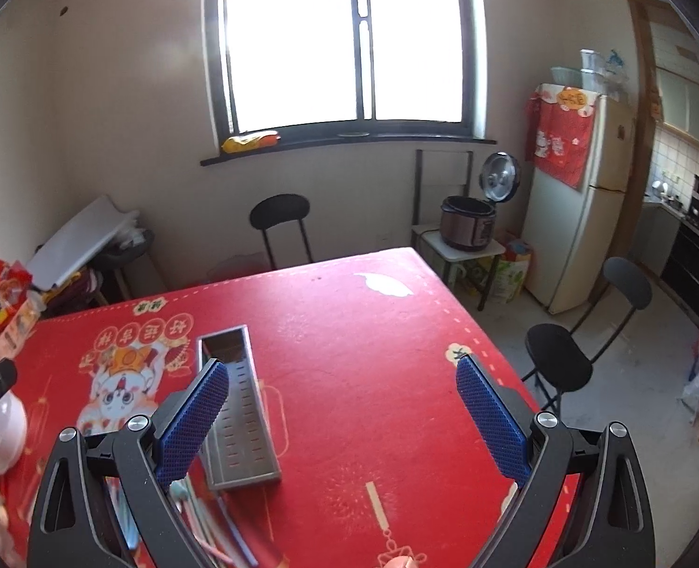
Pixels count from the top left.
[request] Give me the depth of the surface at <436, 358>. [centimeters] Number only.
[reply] 47.3
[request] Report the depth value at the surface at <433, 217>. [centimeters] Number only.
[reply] 160.4
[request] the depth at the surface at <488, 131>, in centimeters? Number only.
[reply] 138.5
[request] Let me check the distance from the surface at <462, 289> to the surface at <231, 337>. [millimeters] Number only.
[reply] 1552
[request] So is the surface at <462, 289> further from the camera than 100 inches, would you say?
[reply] no
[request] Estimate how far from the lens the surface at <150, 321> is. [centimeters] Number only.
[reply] 55.9
